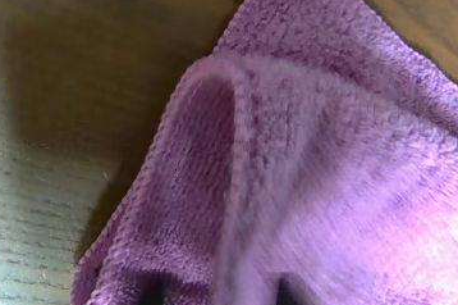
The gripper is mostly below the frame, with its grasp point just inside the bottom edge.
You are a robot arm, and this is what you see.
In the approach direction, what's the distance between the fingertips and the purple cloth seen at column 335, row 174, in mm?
48mm

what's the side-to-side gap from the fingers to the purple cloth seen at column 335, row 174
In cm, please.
right: 4.0cm

